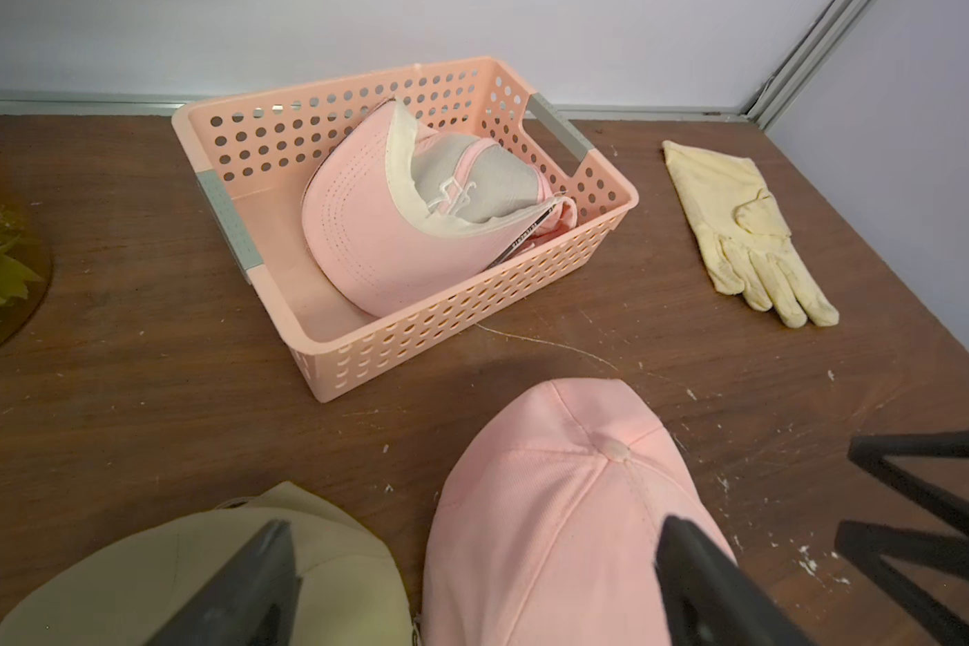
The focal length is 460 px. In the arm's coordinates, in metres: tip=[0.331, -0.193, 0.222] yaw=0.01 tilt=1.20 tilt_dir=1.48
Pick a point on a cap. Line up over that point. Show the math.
Cap: at (568, 483)
Where the gripper would land: (384, 624)
Error right in the picture: about 0.068 m
Error up in the picture: about 0.044 m
Picture right, in the arm's axes = (cos(yaw), sin(yaw)) = (cos(0.01), sin(0.01)) = (1.000, 0.010)
Picture up, in the arm's axes = (-sin(yaw), cos(yaw)) = (-0.010, 1.000)
Move = error right * picture right + error up * picture up = 0.068 * (1.000, 0.010) + 0.044 * (-0.010, 1.000) = (0.068, 0.045) m
Target = tip + move = (0.331, -0.193) + (0.068, 0.045) = (0.399, -0.148) m
Distance to move = sqrt(0.068^2 + 0.045^2) = 0.082 m
Lined up before moving (within 0.02 m)? 0.082 >= 0.02, so no
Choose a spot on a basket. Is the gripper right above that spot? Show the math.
Basket: at (259, 140)
Where the gripper would land: (384, 624)
Error right in the picture: about -0.135 m
Error up in the picture: about 0.290 m
Picture right, in the arm's axes = (cos(yaw), sin(yaw)) = (cos(0.01), sin(0.01)) = (1.000, 0.010)
Picture up, in the arm's axes = (-sin(yaw), cos(yaw)) = (-0.010, 1.000)
Move = error right * picture right + error up * picture up = -0.135 * (1.000, 0.010) + 0.290 * (-0.010, 1.000) = (-0.138, 0.289) m
Target = tip + move = (0.331, -0.193) + (-0.138, 0.289) = (0.193, 0.096) m
Distance to move = sqrt((-0.138)^2 + 0.289^2) = 0.320 m
Lined up (within 0.02 m)? 0.320 >= 0.02, so no
